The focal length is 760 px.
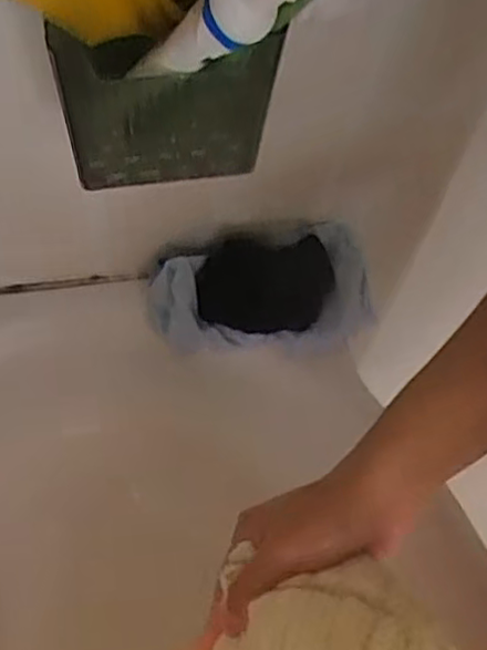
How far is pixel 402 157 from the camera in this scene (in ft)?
1.867

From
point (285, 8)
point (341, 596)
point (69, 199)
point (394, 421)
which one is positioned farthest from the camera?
point (69, 199)

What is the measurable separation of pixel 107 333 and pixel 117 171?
22.1cm

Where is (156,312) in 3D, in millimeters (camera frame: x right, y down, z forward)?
(-67, -9, 581)

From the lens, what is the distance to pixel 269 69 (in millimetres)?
352

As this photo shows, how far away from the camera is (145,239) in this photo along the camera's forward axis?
575mm

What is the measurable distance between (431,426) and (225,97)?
199 mm

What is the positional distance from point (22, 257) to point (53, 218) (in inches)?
2.07

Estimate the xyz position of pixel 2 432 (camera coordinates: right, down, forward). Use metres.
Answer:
(-0.192, 0.085, 0.588)

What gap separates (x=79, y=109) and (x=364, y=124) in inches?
8.35

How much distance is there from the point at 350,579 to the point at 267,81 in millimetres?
240

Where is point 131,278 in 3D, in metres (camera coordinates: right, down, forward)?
(-0.093, -0.038, 0.618)

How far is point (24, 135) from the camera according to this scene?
453 millimetres

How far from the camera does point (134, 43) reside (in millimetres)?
380

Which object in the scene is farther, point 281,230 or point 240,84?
point 281,230

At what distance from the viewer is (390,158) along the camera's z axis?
0.566 metres

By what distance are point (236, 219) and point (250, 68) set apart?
0.229 meters

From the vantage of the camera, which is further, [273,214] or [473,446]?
[273,214]

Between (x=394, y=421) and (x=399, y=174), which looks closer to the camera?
(x=394, y=421)

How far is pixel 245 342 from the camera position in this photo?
577mm

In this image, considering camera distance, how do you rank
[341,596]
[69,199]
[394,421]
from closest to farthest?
[341,596], [394,421], [69,199]

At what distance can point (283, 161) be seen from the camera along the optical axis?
52.8 cm

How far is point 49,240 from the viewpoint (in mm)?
557
